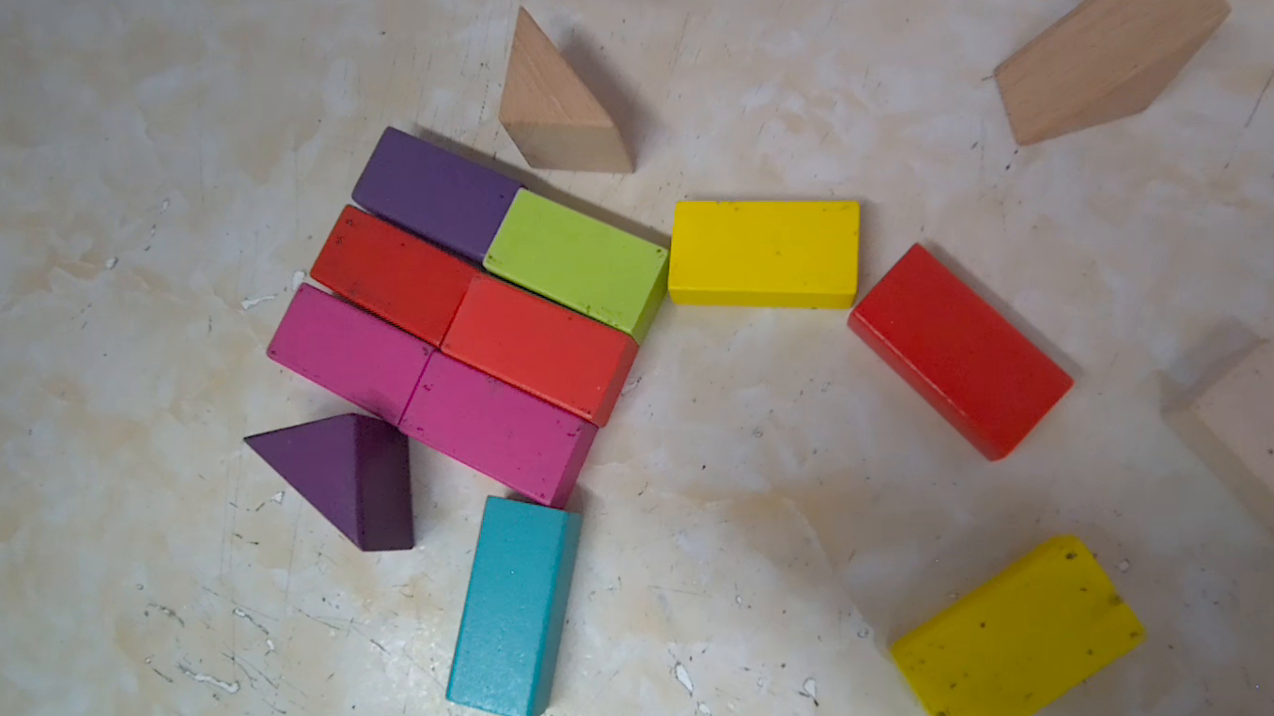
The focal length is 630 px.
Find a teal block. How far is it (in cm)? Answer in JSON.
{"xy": [502, 677], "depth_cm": 19.7}
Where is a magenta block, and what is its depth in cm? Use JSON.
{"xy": [333, 344], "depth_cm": 22.7}
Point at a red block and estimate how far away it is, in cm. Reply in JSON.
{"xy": [984, 376], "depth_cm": 19.0}
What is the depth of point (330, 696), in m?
0.22
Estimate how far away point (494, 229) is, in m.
0.22
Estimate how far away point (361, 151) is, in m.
0.26
